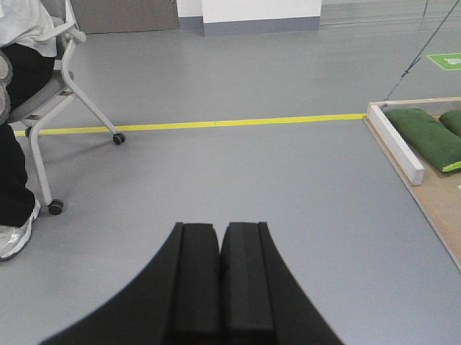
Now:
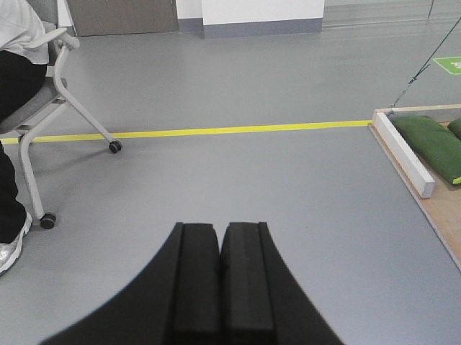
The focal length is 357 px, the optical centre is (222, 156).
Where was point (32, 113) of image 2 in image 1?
[41, 103]
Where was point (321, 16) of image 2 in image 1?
[319, 14]
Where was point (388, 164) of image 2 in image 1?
[381, 155]
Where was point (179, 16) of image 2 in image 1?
[180, 15]
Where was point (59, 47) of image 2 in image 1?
[66, 41]
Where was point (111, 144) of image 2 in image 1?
[115, 136]
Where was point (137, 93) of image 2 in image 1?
[139, 88]
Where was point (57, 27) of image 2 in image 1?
[65, 22]
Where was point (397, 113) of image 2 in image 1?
[391, 106]
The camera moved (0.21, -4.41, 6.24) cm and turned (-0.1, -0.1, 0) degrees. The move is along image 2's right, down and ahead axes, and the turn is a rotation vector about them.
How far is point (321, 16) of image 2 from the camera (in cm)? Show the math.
Match in image 1: (319, 14)
Lens distortion: small
Corrected for the turn = (319, 14) rotated by (0.1, 0.1, 0) degrees = (320, 13)
Disparity in y = 13 - 16 = -3 px, too small to triangulate
Estimated depth ≈ 292.4 cm
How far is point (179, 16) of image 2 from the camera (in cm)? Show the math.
Match in image 1: (180, 15)
Lens distortion: small
Corrected for the turn = (180, 15) rotated by (0.1, 0.1, 0) degrees = (181, 14)
Disparity in x = 181 - 179 = 2 px, too small to triangulate
Estimated depth ≈ 315.4 cm
